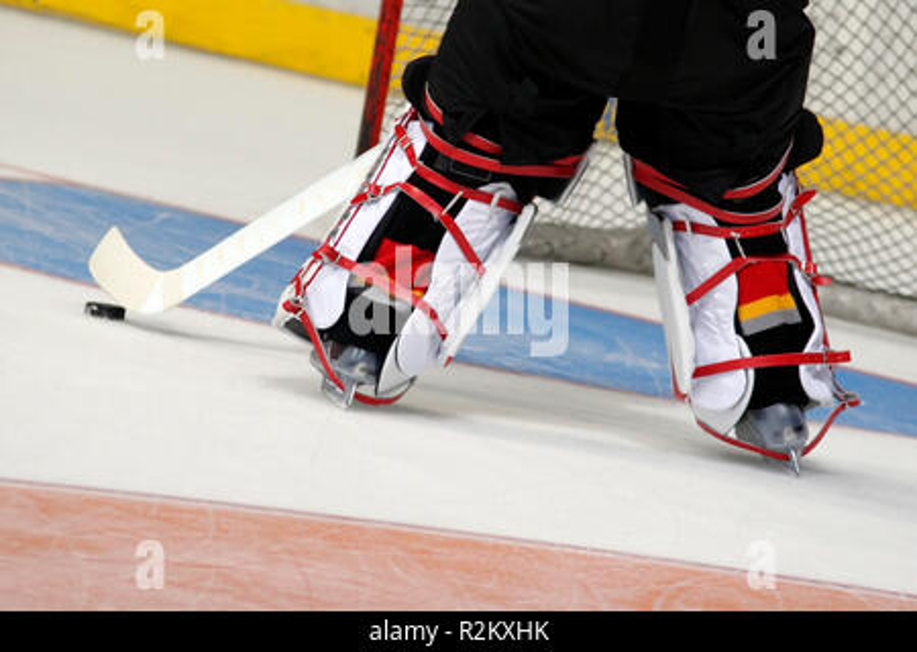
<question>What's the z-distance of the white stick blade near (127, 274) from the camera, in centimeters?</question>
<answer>Approximately 408 centimeters</answer>
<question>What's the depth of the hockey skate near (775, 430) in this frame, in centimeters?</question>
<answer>Approximately 374 centimeters</answer>
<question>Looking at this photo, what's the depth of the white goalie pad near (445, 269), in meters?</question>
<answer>Approximately 3.71 meters</answer>
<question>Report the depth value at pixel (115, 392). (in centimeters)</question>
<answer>Approximately 343 centimeters</answer>
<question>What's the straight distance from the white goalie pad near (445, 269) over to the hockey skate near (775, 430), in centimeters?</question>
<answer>Approximately 64 centimeters</answer>
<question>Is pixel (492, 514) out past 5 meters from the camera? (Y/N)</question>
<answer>N</answer>
